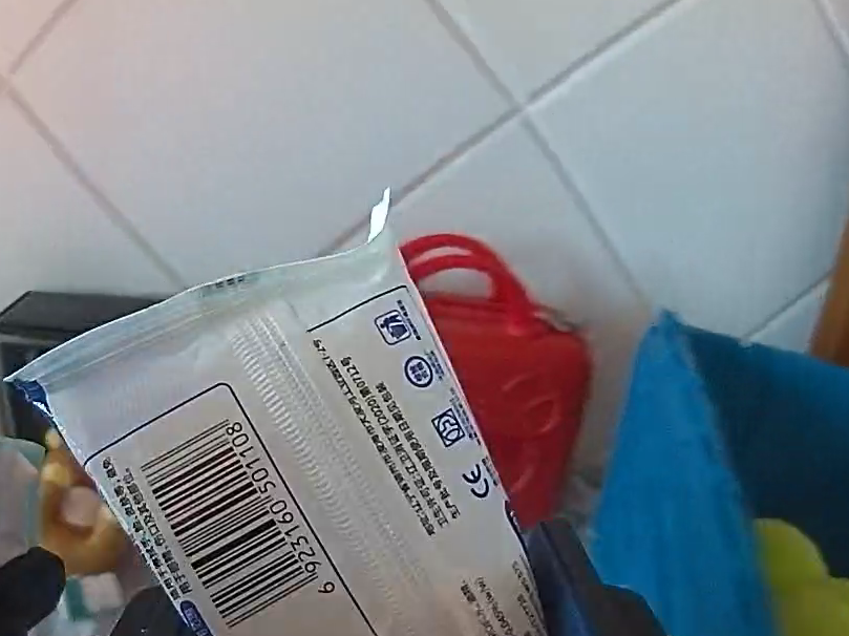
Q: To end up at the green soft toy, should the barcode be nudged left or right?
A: right
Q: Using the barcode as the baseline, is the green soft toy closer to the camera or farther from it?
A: farther
